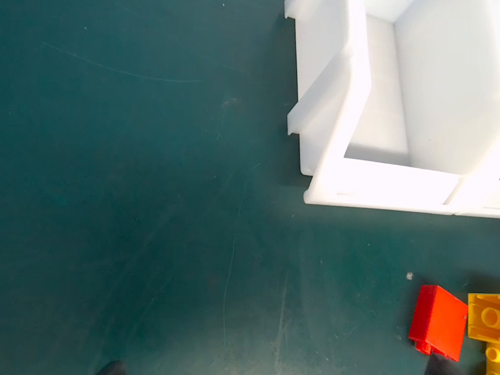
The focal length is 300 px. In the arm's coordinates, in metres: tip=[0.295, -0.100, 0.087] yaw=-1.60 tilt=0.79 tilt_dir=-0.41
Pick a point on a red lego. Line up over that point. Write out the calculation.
Red lego: at (436, 332)
Going straight down, the gripper lands at: (220, 325)
Offset right in the image ~ 0.143 m
Offset up in the image ~ -0.010 m
Image right, in the arm's axes = (cos(yaw), sin(yaw)) = (cos(-1.60), sin(-1.60)) = (-0.029, -1.000)
Image up, in the arm's axes = (-sin(yaw), cos(yaw)) = (1.000, -0.029)
Move = offset right * image right + offset up * image up = 0.143 * (-0.029, -1.000) + (-0.010) * (1.000, -0.029) = (-0.014, -0.143) m
Target = tip + move = (0.295, -0.100) + (-0.014, -0.143) = (0.281, -0.243) m
Distance to move = sqrt((-0.014)**2 + (-0.143)**2) = 0.144 m
Already lined up (within 0.02 m)? 0.144 >= 0.02, so no
